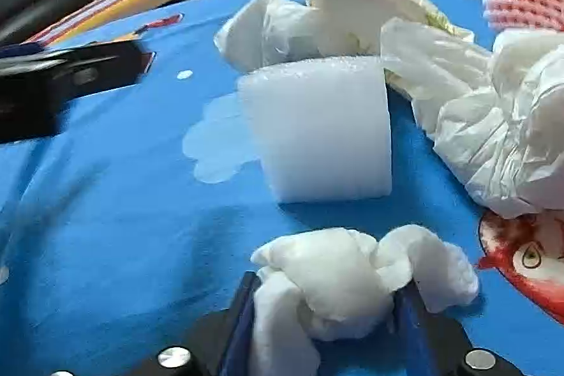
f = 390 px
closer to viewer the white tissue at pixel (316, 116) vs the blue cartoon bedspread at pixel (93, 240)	white tissue
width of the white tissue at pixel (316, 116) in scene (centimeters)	5.2
